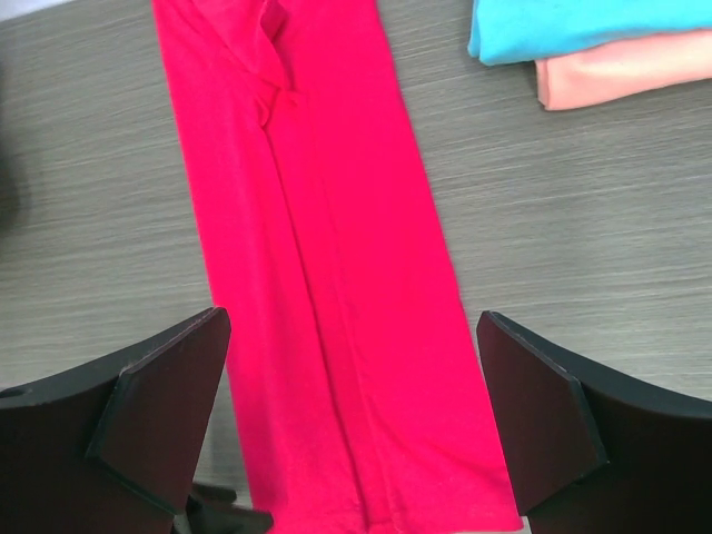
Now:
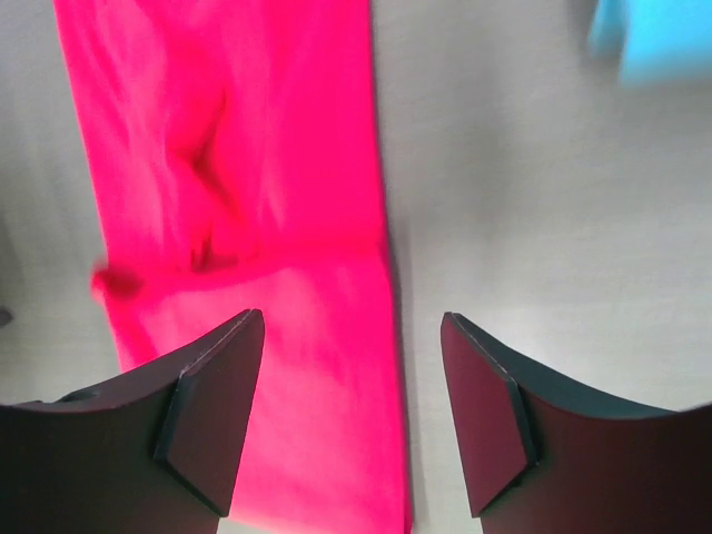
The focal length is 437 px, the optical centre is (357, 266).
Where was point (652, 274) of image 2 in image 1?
[500, 170]
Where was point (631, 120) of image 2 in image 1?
[488, 96]
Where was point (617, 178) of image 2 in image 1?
[483, 123]
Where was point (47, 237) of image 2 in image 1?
[86, 169]
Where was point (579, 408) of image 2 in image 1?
on the gripper
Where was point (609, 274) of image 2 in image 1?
[480, 171]
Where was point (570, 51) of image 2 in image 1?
[460, 65]
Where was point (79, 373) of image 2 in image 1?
[82, 280]
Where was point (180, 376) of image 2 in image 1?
on the gripper
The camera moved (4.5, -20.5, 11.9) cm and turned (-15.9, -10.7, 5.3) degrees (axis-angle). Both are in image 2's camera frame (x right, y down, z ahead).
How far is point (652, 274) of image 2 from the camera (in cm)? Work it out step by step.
Match in image 1: (500, 170)
Lens distortion: small
With the camera's turn undone = (500, 170) rotated by (15.9, 10.7, -5.3) degrees = (604, -6)
Shift in y = -6 - 274 = -280 px
Pixels from centre = -6 - 266 = -272 px
Depth = (focal length × move down - pixels from centre × move ahead) / shift = (437 × (-20.5) - (-272) × 11.9) / (-280) = (-8958.5 - (-3236.8)) / (-280) = -5721.7 / (-280) = 20.4 cm
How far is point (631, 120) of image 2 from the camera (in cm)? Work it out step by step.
Match in image 1: (488, 96)
Lens distortion: small
With the camera's turn undone = (488, 96) rotated by (15.9, 10.7, -5.3) degrees = (590, -109)
Shift in y = -109 - 120 = -229 px
Pixels from centre = -109 - 266 = -375 px
Depth = (focal length × move down - pixels from centre × move ahead) / shift = (437 × (-20.5) - (-375) × 11.9) / (-229) = (-8958.5 - (-4462.5)) / (-229) = -4496 / (-229) = 19.6 cm
